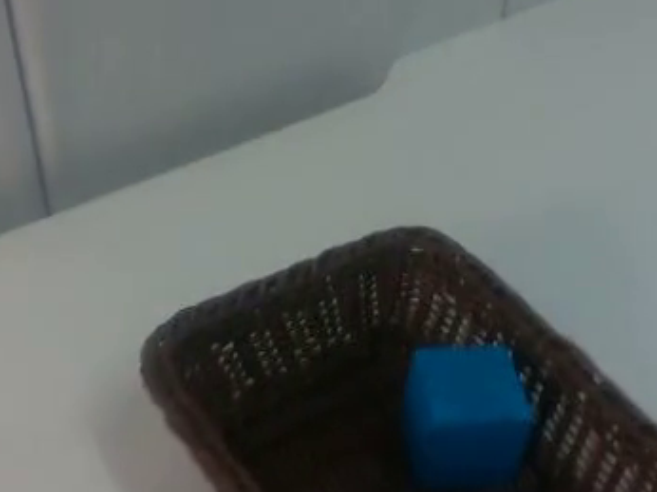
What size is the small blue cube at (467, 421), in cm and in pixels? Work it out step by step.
Actual span ≈ 7.0 cm
Edges: (465, 349), (470, 489)
Span in the image = √((470 − 465)² + (489 − 349)²) = 140 px
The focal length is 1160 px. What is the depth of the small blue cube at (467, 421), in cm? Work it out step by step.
Distance = focal length × actual span ÷ span in the image = 1160 × 7.0 ÷ 140 = 58.0 cm
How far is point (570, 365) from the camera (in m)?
0.576
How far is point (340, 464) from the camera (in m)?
0.595
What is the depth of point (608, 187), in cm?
79.7
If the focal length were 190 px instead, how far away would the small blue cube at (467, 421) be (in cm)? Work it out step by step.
Distance = focal length × actual span ÷ span in the image = 190 × 7.0 ÷ 140 = 9.5 cm
